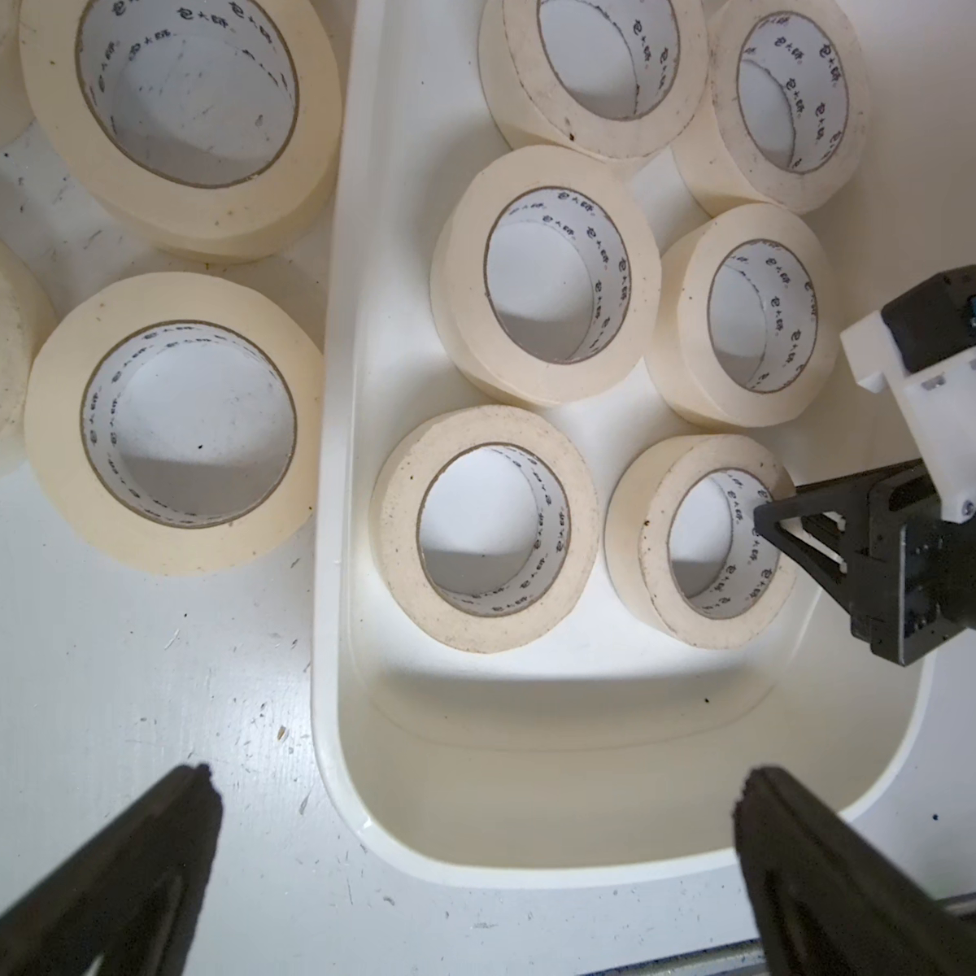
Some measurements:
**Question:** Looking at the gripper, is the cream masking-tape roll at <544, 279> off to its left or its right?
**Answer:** right

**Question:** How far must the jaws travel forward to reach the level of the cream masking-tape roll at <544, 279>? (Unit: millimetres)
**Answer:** about 259 mm

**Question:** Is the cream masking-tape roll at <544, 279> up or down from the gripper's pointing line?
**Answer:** up

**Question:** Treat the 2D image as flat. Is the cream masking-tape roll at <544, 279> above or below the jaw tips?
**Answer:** above

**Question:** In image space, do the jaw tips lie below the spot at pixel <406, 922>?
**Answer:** no

